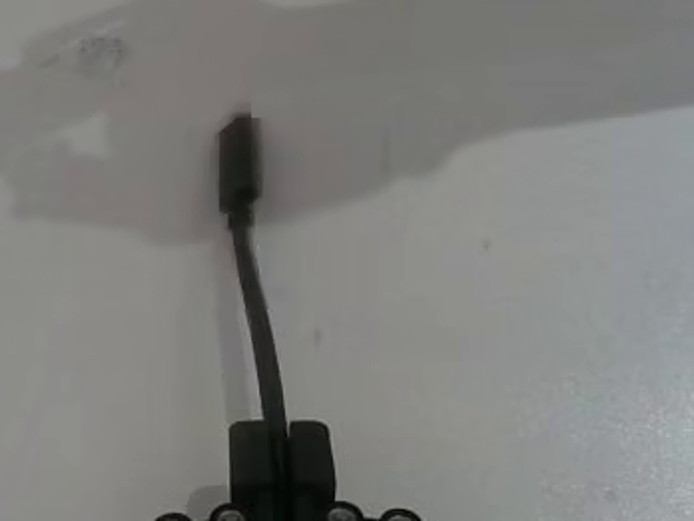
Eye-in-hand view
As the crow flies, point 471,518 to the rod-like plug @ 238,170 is 0.117 meters.
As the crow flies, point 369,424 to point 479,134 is 0.100 meters.
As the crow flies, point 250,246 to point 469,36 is 0.106 meters.
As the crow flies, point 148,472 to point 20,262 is 0.078 meters.
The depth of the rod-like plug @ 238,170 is 0.233 meters.
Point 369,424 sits 0.196 meters from the camera.
